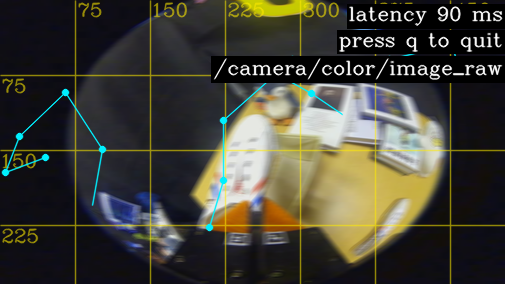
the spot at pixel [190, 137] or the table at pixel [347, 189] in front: The table at pixel [347, 189]
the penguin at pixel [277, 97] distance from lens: 37 cm
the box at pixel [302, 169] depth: 37 cm
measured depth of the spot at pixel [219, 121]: 100 cm
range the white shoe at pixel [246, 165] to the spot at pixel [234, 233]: 9 cm
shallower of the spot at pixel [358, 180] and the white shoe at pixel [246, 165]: The white shoe at pixel [246, 165]
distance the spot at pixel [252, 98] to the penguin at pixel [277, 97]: 37 cm
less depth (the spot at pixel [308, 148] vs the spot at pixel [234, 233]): The spot at pixel [234, 233]
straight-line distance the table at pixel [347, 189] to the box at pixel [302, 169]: 16 cm
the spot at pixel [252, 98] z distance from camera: 70 cm
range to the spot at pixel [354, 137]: 28 cm
